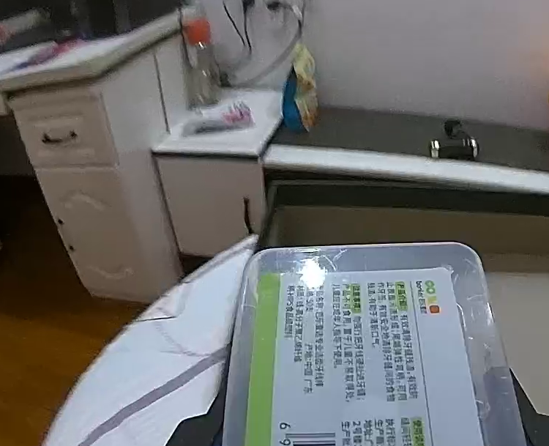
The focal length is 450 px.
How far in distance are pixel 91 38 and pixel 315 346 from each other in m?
1.196

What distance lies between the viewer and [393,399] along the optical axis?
0.247 ft

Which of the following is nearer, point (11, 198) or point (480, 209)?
point (480, 209)

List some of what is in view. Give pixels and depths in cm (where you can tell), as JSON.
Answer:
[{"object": "clear plastic box", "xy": [378, 436]}, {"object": "white desk", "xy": [34, 99], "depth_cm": 94.7}]

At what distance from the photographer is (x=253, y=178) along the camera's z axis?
3.684 feet

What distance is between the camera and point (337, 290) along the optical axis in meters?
0.095

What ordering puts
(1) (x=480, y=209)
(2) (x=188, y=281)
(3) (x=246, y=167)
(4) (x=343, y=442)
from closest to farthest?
(4) (x=343, y=442), (1) (x=480, y=209), (2) (x=188, y=281), (3) (x=246, y=167)

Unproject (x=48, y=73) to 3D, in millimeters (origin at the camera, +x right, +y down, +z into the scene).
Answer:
(-527, -339, 898)

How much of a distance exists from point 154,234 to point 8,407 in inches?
25.98

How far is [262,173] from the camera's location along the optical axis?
1114 mm

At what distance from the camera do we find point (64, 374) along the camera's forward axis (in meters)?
1.122

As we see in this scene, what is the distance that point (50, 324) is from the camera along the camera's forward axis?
1275 millimetres

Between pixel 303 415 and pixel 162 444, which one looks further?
pixel 162 444

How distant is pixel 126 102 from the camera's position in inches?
39.95

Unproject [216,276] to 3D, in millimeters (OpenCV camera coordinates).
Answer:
(-42, 37, 321)

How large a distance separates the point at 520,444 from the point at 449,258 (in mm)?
46

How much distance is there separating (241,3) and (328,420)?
1.348 metres

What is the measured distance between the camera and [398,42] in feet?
3.874
